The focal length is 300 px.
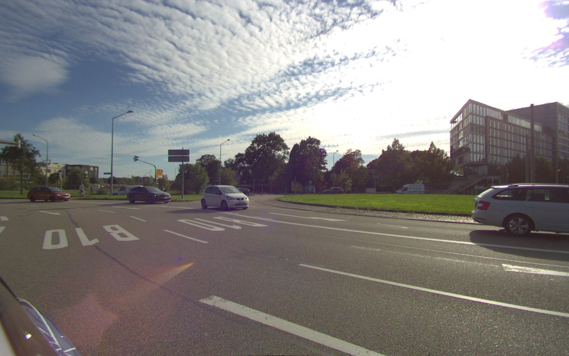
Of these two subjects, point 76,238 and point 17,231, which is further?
point 17,231

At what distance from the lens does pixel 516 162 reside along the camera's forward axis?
76682mm

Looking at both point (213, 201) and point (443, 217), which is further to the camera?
point (213, 201)

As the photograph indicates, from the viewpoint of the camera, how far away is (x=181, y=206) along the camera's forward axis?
22.7 metres

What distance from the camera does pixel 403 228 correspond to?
9.77 meters

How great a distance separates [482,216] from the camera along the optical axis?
8753mm

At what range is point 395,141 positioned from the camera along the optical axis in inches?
2799

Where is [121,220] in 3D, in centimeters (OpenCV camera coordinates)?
(-697, 188, 1305)

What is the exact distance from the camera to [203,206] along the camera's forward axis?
19.1 metres

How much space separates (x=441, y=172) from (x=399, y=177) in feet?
31.0

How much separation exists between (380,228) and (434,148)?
6756 centimetres

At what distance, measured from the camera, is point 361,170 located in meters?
71.7

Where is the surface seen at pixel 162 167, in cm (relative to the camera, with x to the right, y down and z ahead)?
(-2084, -165, 5259)

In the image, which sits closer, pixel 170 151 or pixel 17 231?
pixel 17 231

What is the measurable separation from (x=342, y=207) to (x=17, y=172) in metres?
64.9

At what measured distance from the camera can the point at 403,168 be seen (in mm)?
66372

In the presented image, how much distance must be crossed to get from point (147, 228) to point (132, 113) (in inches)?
1178

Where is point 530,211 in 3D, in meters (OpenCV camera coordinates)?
(6.90, 0.91, 8.15)

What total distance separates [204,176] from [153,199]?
3673 centimetres

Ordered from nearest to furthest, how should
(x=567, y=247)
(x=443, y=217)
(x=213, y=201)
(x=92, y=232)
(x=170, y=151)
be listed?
(x=567, y=247) < (x=92, y=232) < (x=443, y=217) < (x=213, y=201) < (x=170, y=151)

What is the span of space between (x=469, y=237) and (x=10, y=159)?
69.2 m

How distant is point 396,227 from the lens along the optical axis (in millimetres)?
10127

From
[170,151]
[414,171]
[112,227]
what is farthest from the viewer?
[414,171]
